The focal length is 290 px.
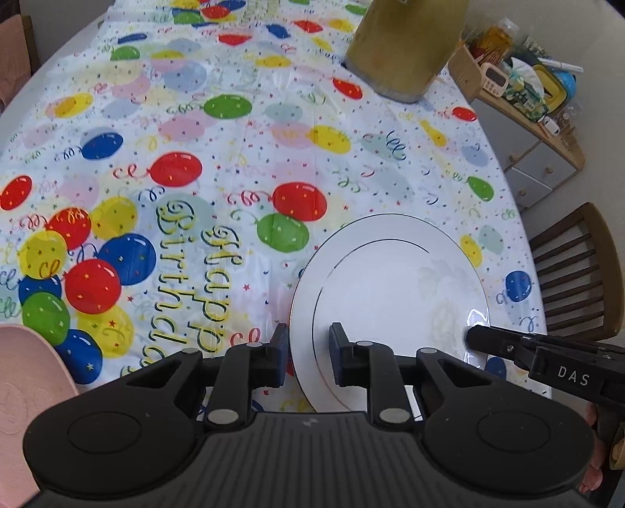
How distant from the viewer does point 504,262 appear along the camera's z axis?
30.6cm

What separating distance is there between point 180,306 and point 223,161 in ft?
0.44

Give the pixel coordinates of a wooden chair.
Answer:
[574, 281]

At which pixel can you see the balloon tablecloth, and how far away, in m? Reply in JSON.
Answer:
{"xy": [234, 164], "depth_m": 0.247}

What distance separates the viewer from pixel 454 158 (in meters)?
0.35

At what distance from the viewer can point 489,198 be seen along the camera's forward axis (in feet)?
1.12

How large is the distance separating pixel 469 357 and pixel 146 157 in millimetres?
317

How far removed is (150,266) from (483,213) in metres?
0.37

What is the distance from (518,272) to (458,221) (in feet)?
0.37

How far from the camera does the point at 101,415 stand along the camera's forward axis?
49mm

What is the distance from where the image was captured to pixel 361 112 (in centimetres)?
32.1

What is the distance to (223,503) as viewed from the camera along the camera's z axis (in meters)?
0.04

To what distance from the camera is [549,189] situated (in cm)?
74.1

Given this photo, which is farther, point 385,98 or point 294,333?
point 385,98

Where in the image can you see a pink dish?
(24, 395)

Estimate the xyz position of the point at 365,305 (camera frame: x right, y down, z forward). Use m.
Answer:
(0.034, 0.027, 0.171)

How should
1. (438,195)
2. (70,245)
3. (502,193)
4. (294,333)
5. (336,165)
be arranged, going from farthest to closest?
(502,193) > (438,195) > (336,165) > (70,245) > (294,333)

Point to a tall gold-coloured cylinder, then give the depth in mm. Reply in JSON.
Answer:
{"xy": [402, 47], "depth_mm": 295}

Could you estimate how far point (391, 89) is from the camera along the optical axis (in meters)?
0.35

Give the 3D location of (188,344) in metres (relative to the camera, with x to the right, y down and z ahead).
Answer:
(-0.083, 0.058, 0.184)

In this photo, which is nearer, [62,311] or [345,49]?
[62,311]

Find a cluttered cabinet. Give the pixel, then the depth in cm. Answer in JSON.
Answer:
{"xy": [527, 145], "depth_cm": 57.7}

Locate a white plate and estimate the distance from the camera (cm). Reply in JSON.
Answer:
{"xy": [391, 297], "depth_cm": 17.7}
